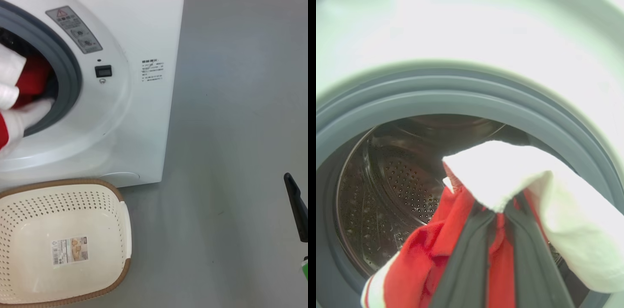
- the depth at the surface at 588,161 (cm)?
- It's 15.1 cm away.
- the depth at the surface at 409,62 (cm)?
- It's 14.4 cm away.
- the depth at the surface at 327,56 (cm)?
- It's 14.6 cm away.
